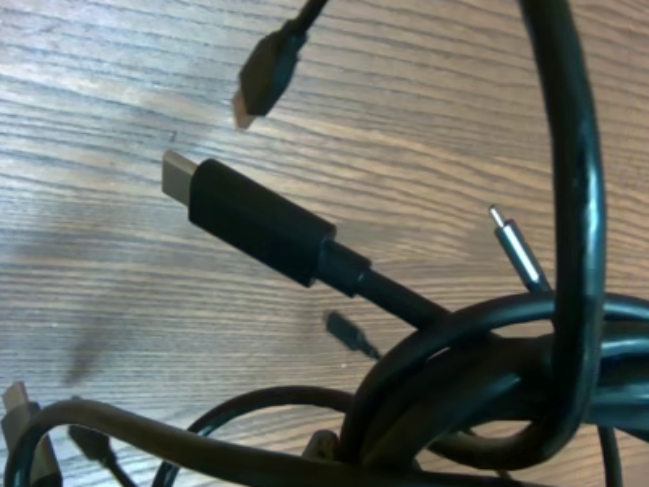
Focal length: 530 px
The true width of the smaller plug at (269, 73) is two centimetres.
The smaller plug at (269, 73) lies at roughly twenty-seven centimetres from the camera.
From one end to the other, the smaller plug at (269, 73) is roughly six centimetres.
